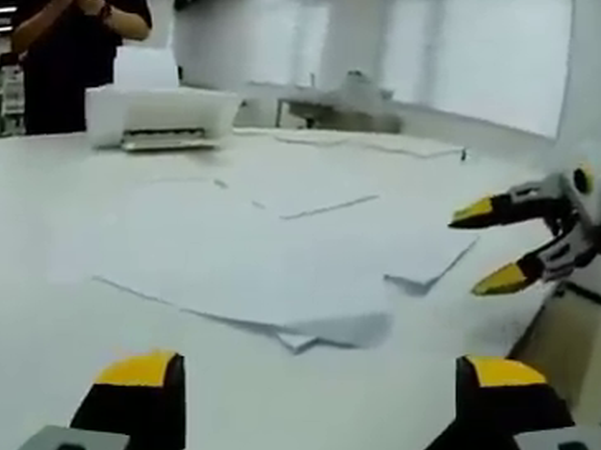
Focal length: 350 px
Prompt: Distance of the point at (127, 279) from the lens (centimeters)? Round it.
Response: 30

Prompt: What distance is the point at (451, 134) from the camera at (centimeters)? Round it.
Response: 241

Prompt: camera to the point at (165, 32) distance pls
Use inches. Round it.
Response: 188

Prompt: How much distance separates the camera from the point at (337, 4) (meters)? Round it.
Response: 2.99

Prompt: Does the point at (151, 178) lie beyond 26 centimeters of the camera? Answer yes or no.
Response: Yes.

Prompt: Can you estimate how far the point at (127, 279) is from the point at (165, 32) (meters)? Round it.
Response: 5.87

